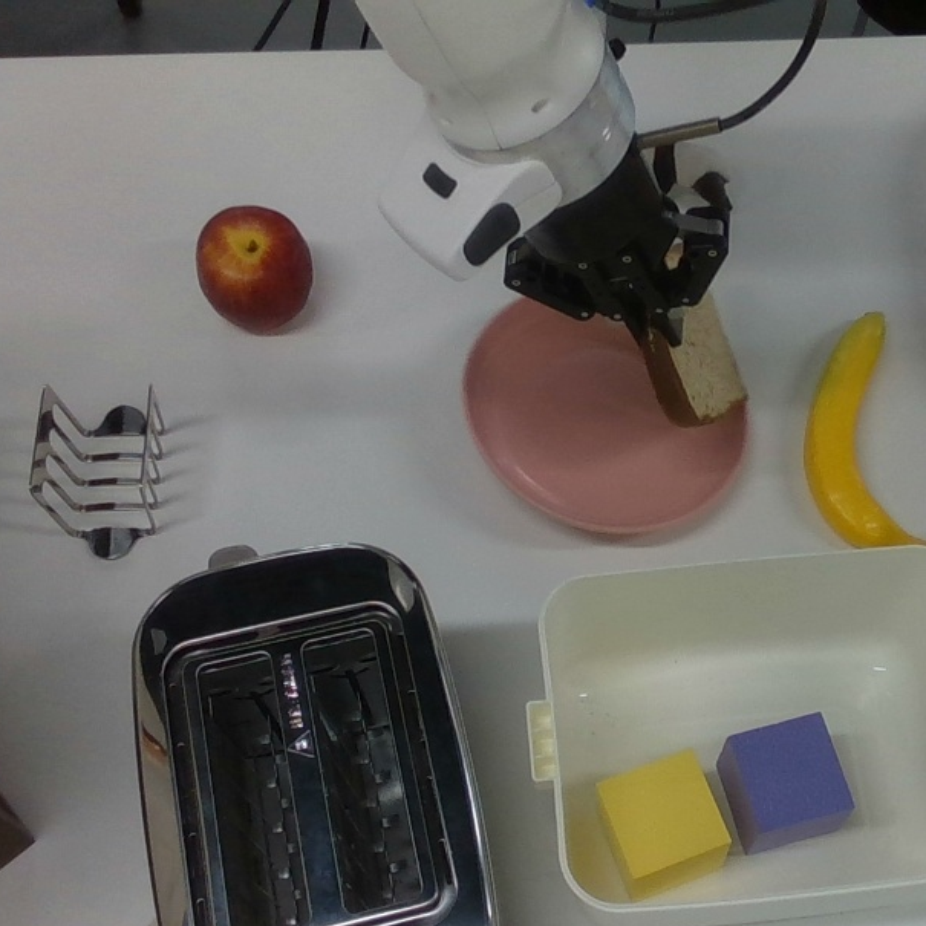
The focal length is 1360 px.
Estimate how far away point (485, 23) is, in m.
0.550
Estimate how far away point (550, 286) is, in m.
0.772
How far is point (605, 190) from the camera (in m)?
0.664
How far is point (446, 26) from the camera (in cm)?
54.8
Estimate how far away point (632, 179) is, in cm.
67.5
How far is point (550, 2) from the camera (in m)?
0.564
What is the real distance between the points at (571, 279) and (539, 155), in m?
0.179
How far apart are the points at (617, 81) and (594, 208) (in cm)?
6.3
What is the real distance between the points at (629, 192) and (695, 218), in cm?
6.3
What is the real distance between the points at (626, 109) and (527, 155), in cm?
6.1
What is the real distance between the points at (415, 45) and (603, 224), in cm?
14.9
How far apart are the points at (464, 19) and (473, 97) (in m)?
0.047
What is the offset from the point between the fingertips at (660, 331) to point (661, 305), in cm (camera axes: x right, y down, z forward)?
-0.1, -0.7, -4.8
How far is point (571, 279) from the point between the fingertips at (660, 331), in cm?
6.7
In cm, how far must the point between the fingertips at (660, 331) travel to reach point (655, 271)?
7.1
